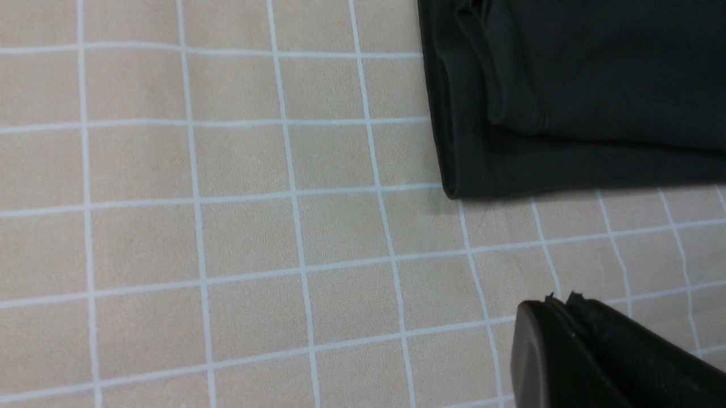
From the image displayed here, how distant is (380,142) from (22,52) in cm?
18.0

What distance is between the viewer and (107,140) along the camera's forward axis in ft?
0.805

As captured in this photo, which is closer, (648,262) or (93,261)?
(93,261)

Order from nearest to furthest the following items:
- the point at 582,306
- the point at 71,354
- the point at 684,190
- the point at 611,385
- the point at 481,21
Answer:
the point at 611,385
the point at 582,306
the point at 71,354
the point at 481,21
the point at 684,190

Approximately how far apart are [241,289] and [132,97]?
108 mm

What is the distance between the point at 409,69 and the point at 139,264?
179 mm

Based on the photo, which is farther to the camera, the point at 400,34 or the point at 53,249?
the point at 400,34

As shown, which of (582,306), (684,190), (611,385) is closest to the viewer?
(611,385)

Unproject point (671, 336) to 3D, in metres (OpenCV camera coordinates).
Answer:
(0.184, 0.076, 0.309)

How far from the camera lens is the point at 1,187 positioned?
0.229m

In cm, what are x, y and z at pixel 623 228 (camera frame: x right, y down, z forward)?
(15.8, 1.1, 31.6)

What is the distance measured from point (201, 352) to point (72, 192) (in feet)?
0.310

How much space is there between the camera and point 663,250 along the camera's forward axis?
321mm

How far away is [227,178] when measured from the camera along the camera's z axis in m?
0.258

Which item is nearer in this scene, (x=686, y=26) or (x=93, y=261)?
(x=93, y=261)

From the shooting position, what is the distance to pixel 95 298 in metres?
0.231

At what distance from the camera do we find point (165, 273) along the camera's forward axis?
241 millimetres

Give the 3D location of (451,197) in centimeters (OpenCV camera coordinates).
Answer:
(4.6, -0.7, 27.3)

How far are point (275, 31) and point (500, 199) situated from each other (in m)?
0.158

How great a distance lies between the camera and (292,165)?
26.9 centimetres

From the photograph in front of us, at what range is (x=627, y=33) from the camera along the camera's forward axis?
30.4 centimetres

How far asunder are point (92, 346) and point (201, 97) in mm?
129

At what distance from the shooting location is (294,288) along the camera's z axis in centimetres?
25.6
